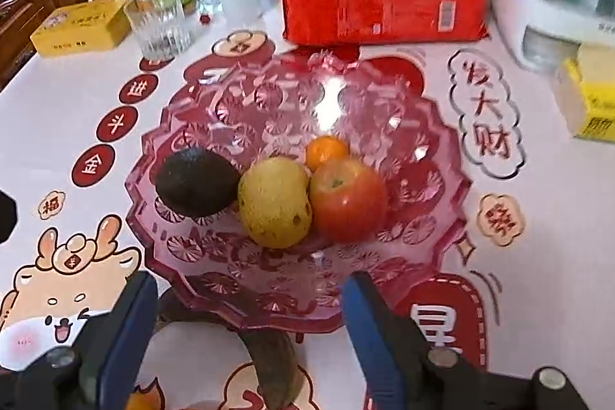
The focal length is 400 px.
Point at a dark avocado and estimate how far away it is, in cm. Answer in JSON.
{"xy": [196, 180], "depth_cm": 30.4}
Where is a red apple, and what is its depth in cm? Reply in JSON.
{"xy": [347, 192], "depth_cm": 29.3}
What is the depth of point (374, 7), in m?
0.45
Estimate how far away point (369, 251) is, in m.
0.30
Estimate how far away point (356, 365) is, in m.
0.27
